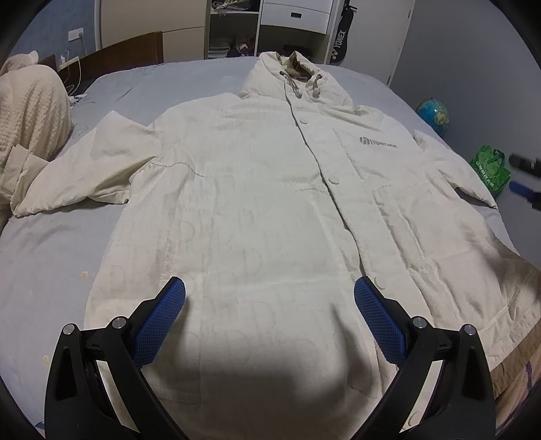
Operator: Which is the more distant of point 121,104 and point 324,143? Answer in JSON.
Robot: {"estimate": "point 121,104"}
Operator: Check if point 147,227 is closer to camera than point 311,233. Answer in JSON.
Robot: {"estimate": true}
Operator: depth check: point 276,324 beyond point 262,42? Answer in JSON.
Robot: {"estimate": false}
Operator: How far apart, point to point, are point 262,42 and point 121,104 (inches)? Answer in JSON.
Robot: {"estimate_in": 63.7}
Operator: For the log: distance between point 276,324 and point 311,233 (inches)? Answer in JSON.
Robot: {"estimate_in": 3.7}
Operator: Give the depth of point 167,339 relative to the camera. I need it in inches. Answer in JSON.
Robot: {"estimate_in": 4.3}
